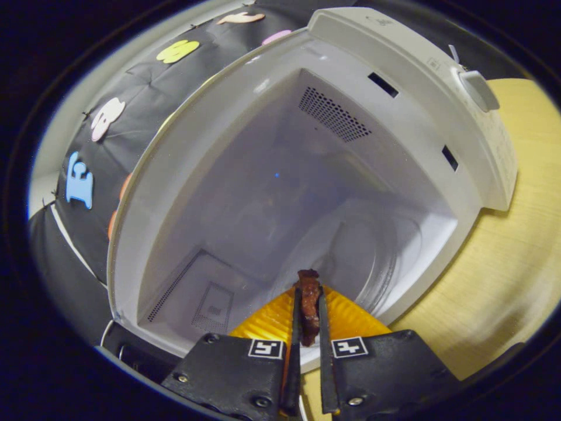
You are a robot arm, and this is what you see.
Give the depth of the spot at x=436, y=323 relative to the camera.

0.100 m

Give the depth of the spot at x=394, y=337 relative to the camera.

0.053 m

Give the depth of the spot at x=381, y=338 relative to the camera.

0.055 m

